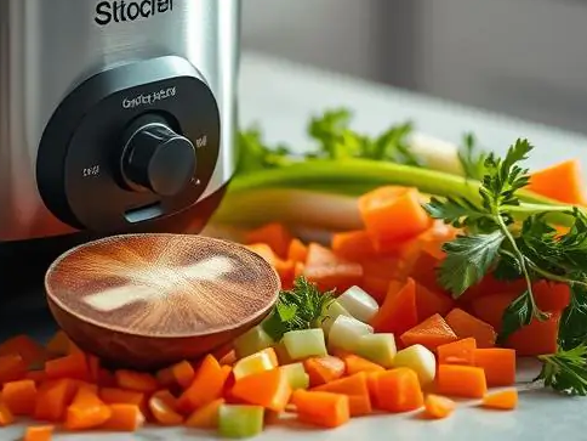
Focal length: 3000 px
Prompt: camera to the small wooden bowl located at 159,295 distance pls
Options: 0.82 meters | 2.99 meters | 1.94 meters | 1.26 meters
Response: 1.26 meters

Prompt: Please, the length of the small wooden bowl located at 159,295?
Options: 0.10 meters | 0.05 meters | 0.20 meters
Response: 0.10 meters

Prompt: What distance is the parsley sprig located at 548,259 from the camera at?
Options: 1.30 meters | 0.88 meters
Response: 1.30 meters

